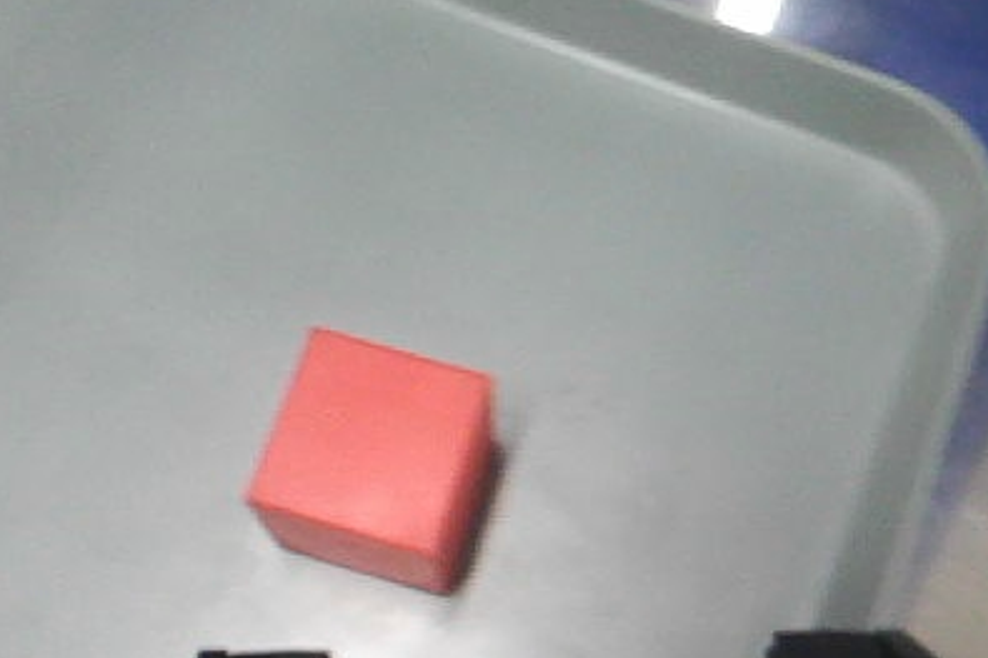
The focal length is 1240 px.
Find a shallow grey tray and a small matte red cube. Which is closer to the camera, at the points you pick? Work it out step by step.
Shallow grey tray: at (133, 106), depth ≈ 28.9 cm
Small matte red cube: at (376, 456), depth ≈ 21.7 cm
Depths: 21.7 < 28.9
Closer to the camera: small matte red cube
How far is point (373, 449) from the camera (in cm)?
21.7
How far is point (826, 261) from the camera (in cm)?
27.1
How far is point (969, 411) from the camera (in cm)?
26.4
